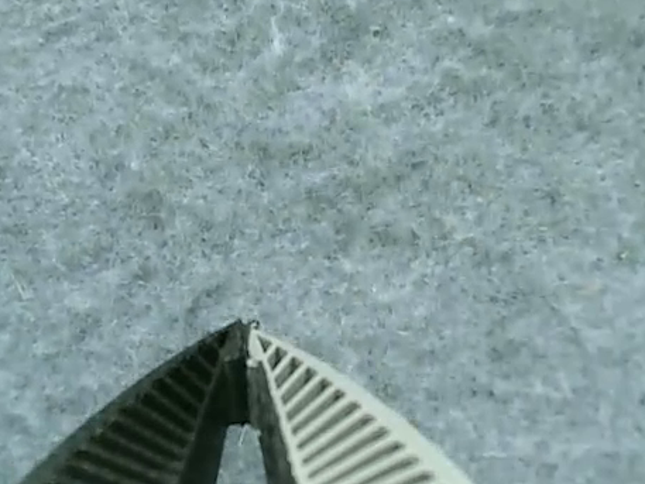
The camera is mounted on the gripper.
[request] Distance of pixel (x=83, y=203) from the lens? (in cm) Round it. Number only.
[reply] 14
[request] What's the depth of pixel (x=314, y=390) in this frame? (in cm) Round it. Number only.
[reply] 11
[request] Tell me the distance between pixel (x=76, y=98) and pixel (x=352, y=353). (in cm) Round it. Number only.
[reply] 9
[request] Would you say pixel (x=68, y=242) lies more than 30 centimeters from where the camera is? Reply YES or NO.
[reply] NO
